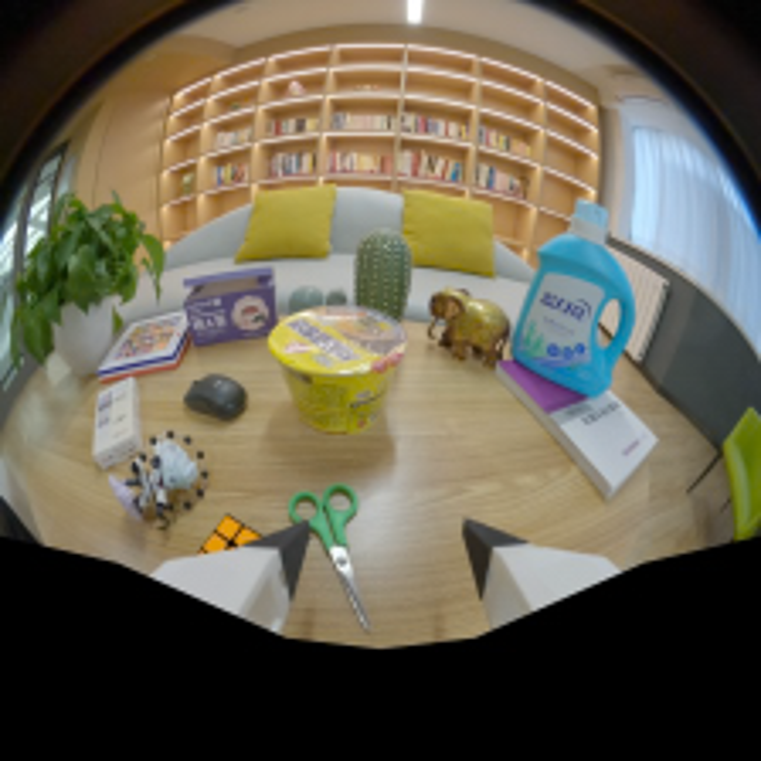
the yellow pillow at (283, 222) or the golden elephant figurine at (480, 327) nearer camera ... The golden elephant figurine
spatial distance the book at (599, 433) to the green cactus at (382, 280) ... 36.5 cm
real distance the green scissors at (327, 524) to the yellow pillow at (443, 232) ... 107.9 cm
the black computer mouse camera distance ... 31.4 cm
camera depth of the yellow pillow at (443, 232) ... 101.0 cm
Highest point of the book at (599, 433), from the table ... 2.1 cm
